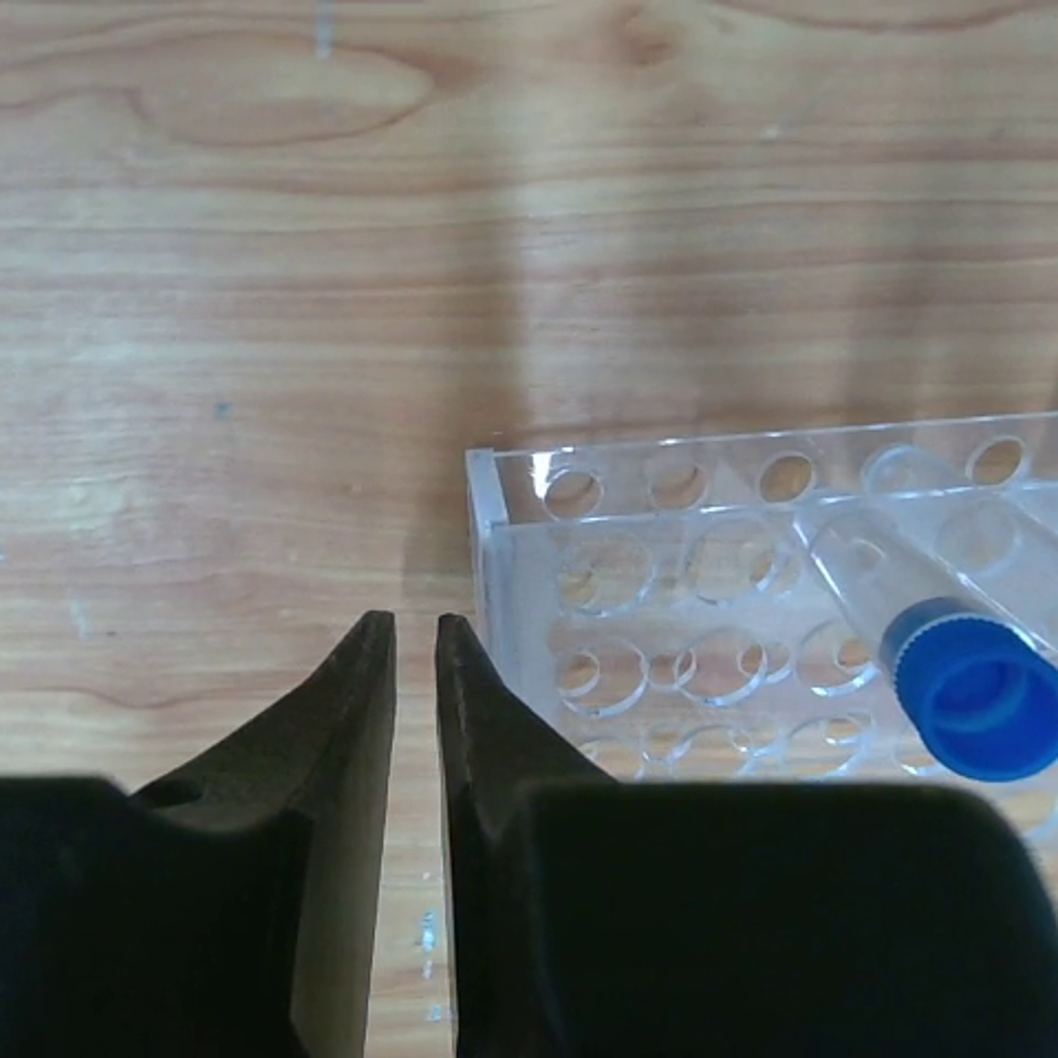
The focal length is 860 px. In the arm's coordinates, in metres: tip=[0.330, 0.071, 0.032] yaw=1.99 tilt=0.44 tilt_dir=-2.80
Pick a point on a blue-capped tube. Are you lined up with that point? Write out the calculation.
Blue-capped tube: at (977, 702)
Spot straight below the gripper: (414, 587)
Error right in the image ≈ 0.092 m
Error up in the image ≈ -0.004 m
Image right, in the arm's axes = (cos(yaw), sin(yaw)) = (cos(1.99), sin(1.99)) = (-0.407, 0.913)
Image up, in the arm's axes = (-sin(yaw), cos(yaw)) = (-0.913, -0.407)
Move = error right * image right + error up * image up = 0.092 * (-0.407, 0.913) + (-0.004) * (-0.913, -0.407) = (-0.034, 0.086) m
New position = tip + move = (0.330, 0.071) + (-0.034, 0.086) = (0.296, 0.157) m
Distance to move = sqrt((-0.034)^2 + 0.086^2) = 0.092 m
Lined up (within 0.02 m)? 0.092 >= 0.02, so no
